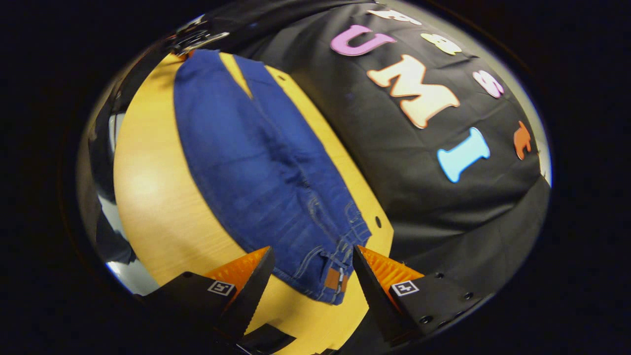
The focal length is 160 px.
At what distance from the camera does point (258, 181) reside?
9.84 inches

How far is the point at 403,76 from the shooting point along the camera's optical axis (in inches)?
16.37

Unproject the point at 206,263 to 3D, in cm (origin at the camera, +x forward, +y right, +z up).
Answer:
(12.7, -12.9, -11.0)

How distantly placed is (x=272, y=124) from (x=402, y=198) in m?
0.60

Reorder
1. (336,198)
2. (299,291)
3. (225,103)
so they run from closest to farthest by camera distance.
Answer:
(299,291) < (225,103) < (336,198)

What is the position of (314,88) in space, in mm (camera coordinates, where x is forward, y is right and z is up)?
(636, -7, 510)

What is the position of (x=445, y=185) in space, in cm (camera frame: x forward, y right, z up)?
(47.9, 52.2, -1.8)

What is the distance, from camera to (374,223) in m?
0.55

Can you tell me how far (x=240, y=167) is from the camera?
233mm

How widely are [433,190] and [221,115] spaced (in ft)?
2.45

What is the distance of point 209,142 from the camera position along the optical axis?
20.0 centimetres

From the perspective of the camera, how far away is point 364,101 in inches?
21.69

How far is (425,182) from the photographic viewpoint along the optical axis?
20.62 inches

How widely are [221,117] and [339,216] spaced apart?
0.36m

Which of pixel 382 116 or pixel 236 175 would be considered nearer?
pixel 236 175

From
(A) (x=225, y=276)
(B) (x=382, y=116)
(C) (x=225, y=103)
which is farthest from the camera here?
(B) (x=382, y=116)

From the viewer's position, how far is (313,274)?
0.744 feet

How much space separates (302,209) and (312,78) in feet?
2.33

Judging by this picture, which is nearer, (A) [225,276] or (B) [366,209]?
(A) [225,276]

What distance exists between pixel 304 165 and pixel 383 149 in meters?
0.38

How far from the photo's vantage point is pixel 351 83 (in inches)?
21.25

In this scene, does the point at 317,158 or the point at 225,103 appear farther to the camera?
the point at 317,158
